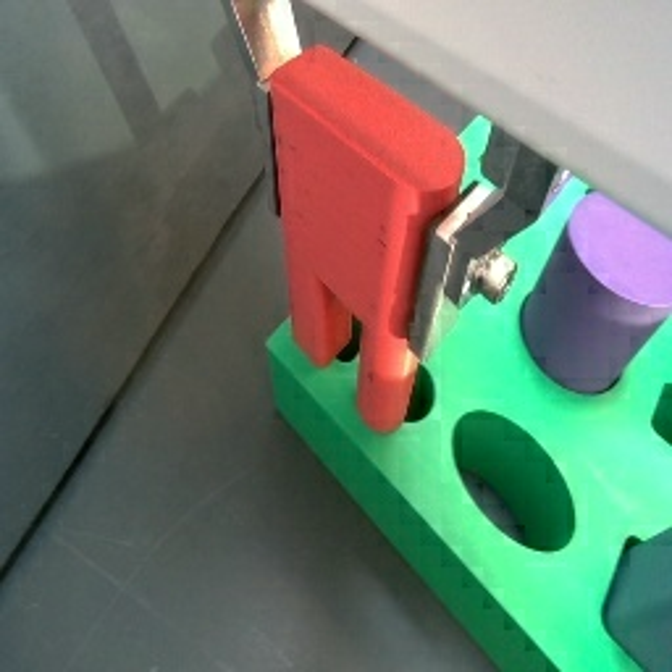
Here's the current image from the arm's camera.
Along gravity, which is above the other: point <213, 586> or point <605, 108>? Point <605, 108>.
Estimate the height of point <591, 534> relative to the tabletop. About 5.0 cm.
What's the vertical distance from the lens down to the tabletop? About 21.8 cm.
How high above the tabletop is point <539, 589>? About 5.0 cm.
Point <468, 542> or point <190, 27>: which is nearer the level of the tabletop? Point <468, 542>.
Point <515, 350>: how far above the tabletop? About 5.0 cm.
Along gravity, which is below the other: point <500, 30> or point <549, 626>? Point <549, 626>.
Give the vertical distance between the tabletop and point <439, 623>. About 0.0 cm.
